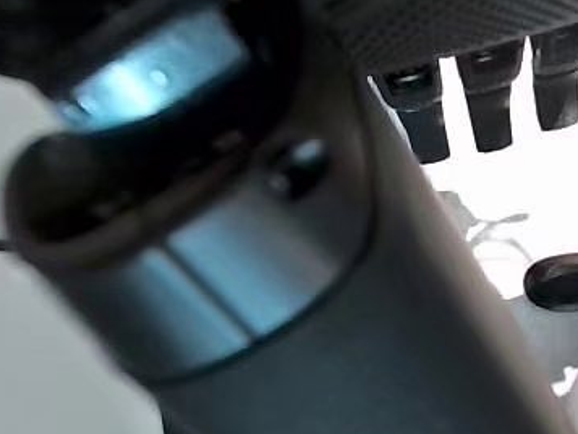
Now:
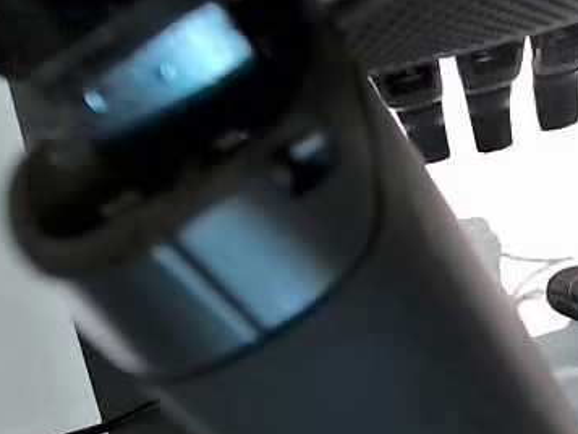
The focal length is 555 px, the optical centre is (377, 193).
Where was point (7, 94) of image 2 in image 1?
out of view
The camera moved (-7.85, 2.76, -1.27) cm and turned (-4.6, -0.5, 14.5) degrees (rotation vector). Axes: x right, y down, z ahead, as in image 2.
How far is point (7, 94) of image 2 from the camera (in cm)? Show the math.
Same point in image 1: out of view, so can't triangulate
Estimated depth ≈ 60.4 cm
